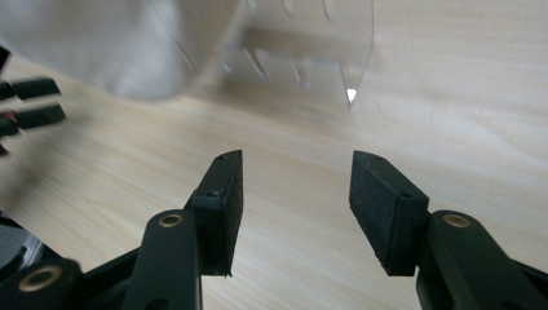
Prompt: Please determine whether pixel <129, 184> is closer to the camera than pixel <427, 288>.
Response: No.

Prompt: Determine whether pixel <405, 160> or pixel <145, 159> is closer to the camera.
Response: Pixel <405, 160>.

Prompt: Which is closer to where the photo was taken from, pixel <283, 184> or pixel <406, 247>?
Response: Pixel <406, 247>.

